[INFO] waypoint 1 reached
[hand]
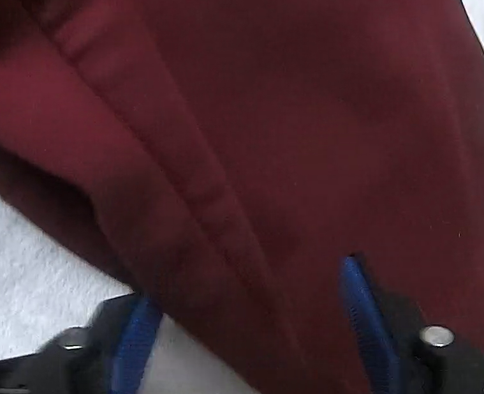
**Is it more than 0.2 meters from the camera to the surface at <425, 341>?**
nope

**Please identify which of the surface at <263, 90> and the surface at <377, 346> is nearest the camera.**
the surface at <377, 346>

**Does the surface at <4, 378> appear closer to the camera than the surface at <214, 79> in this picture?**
yep

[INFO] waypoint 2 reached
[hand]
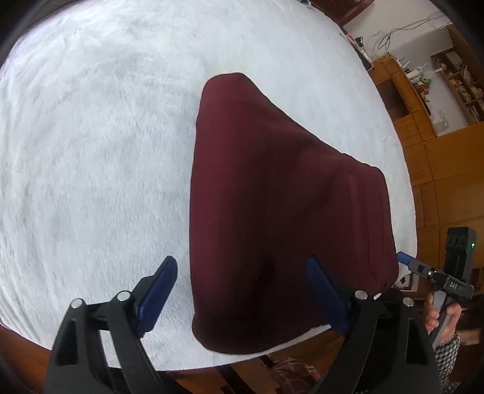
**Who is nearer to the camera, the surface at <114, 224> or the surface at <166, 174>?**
the surface at <114, 224>

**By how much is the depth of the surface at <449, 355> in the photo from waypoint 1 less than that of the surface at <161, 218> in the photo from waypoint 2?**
0.079 meters

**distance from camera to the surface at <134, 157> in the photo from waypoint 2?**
around 0.141 meters

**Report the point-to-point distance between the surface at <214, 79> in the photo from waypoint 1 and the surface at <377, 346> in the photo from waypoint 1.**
around 0.099 meters

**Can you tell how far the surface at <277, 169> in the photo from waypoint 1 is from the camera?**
around 0.145 meters

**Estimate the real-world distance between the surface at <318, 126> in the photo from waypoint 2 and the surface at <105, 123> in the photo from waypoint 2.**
around 0.292 meters

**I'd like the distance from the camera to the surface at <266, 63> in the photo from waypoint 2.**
around 0.255 meters

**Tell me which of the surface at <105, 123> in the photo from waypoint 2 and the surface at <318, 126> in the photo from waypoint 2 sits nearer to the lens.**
the surface at <105, 123> in the photo from waypoint 2

